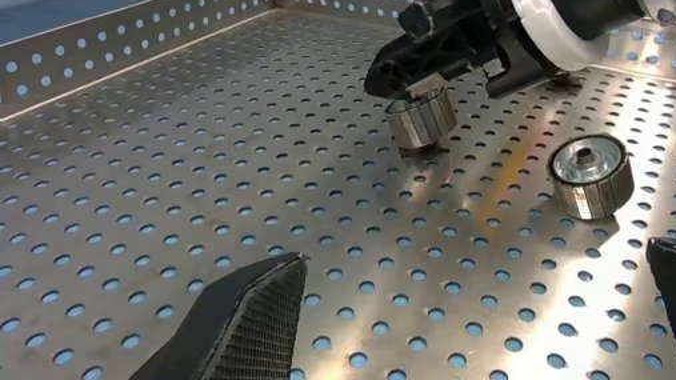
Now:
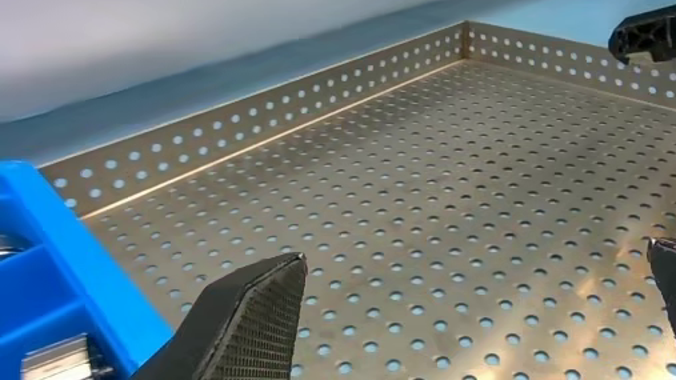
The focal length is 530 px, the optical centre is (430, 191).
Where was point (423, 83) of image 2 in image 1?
[228, 35]
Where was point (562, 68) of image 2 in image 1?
[383, 11]
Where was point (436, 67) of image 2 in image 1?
[243, 18]
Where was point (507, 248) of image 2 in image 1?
[333, 208]
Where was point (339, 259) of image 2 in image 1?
[120, 249]
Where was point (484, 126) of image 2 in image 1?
[301, 76]
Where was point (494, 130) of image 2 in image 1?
[312, 80]
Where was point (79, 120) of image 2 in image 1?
out of view
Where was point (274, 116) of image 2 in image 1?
[23, 82]
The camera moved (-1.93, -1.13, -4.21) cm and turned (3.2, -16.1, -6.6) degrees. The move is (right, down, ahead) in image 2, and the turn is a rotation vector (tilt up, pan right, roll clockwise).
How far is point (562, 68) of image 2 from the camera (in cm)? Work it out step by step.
Same point in image 1: (383, 11)
Lens distortion: small
Without the rotation = (383, 11) rotated by (-3.2, 16.1, 6.6) degrees = (552, 45)
Shift in y = 45 − 68 = -23 px
Pixels from centre = 45 − 191 = -146 px
Depth = (focal length × move down − pixels from centre × move ahead) / shift = (530 × (-1.13) − (-146) × (-4.21)) / (-23) = (-598.9 − 614.66) / (-23) = -1213.56 / (-23) = 52.8 cm
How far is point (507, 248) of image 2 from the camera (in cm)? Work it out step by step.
Same point in image 1: (333, 208)
Lens distortion: small
Without the rotation = (333, 208) rotated by (-3.2, 16.1, 6.6) degrees = (480, 235)
Shift in x = 480 − 507 = -27 px
Pixels from centre = 480 − 430 = 50 px
Depth = (focal length × move right − pixels from centre × move ahead) / shift = (530 × (-1.93) − 50 × (-4.21)) / (-27) = (-1022.9 − (-210.5)) / (-27) = -812.4 / (-27) = 30.1 cm
